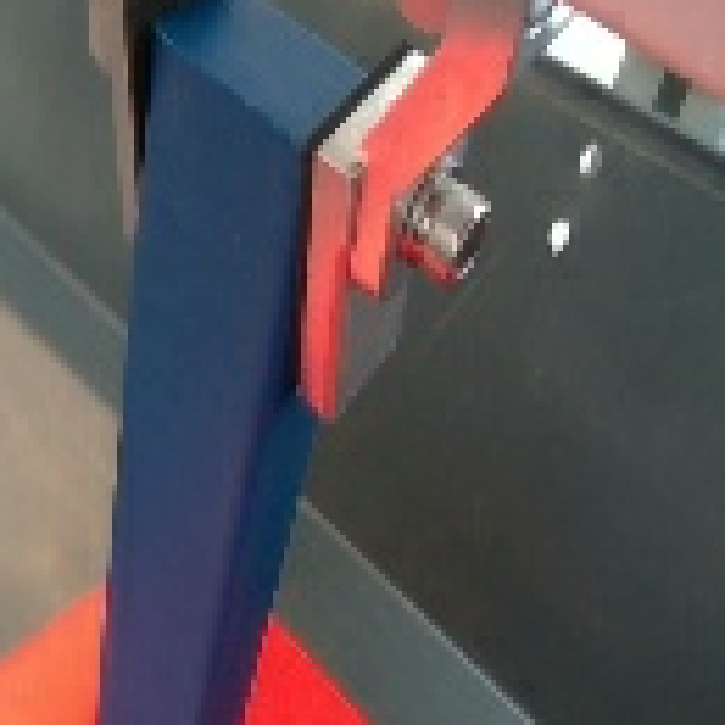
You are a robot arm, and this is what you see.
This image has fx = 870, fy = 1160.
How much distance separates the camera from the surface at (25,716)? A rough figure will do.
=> 0.21 meters
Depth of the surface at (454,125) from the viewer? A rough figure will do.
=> 0.11 meters
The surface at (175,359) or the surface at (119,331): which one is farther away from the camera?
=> the surface at (119,331)
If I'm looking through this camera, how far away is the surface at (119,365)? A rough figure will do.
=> 0.39 meters
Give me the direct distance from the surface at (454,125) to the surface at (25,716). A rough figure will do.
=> 0.17 meters
